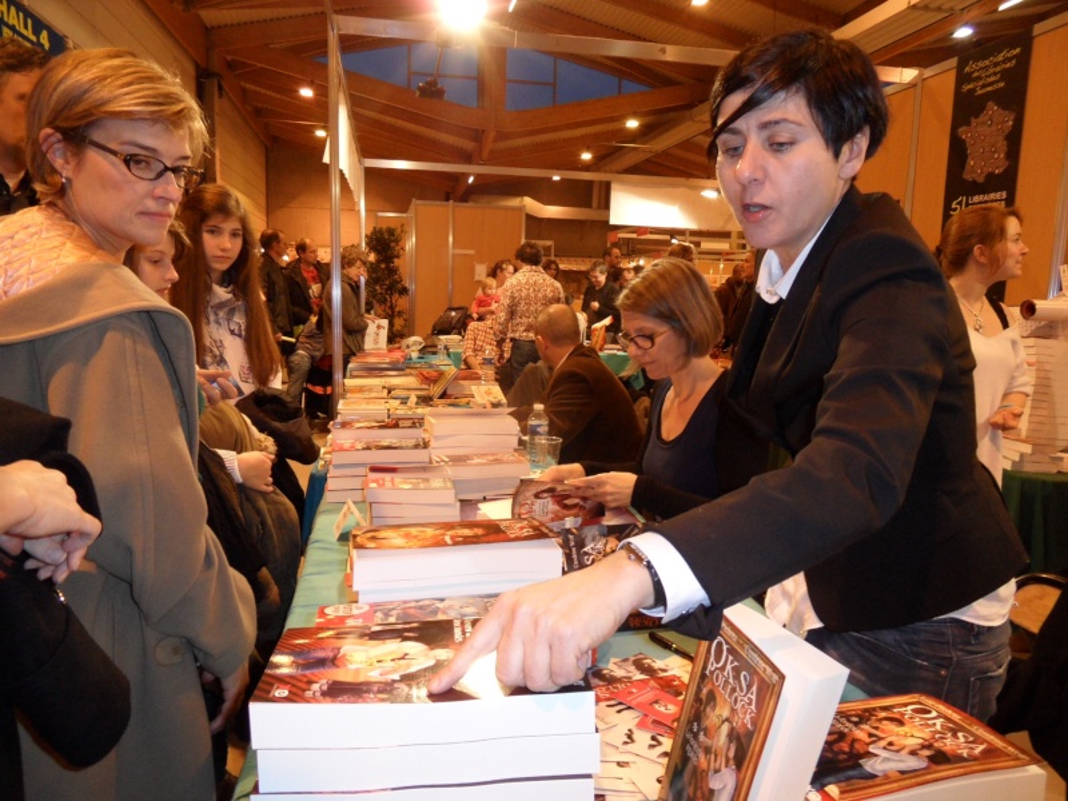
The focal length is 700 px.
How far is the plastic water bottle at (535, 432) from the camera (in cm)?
237.9
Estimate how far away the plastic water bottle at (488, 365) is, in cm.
479.3
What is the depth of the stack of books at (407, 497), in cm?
151.0
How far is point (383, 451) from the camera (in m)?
1.844
